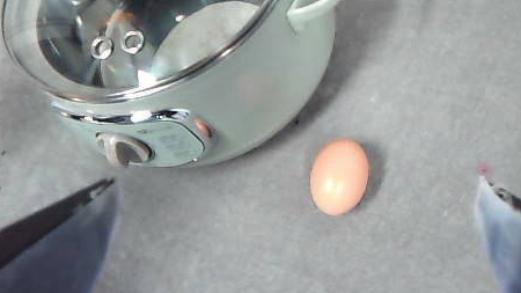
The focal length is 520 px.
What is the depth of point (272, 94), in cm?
38.6
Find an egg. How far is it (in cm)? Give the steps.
Position in the image: (339, 175)
Endpoints: (339, 140), (339, 213)
Size in pixels = 213 − 140 = 73 px
Actual size ≈ 5.5 cm
Distance = focal length × actual size / size in pixels = 520 × 5.5 / 73 = 39.2 cm
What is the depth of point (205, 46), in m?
0.475
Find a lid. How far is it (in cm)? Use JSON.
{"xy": [116, 15], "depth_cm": 46.5}
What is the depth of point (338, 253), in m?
0.389
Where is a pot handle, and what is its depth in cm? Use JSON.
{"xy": [298, 15], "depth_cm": 35.8}
